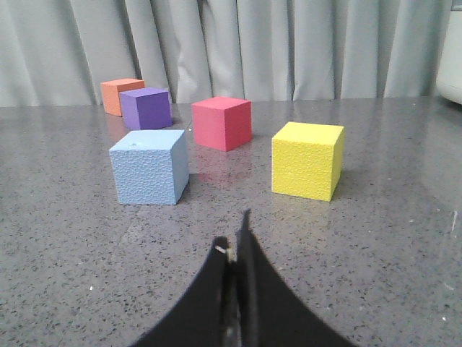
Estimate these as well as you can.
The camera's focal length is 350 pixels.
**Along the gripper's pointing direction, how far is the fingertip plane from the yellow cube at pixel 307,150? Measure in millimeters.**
222 millimeters

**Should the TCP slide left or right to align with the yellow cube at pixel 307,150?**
right

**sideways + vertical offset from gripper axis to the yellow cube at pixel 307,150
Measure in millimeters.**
69 millimeters right and 34 millimeters down

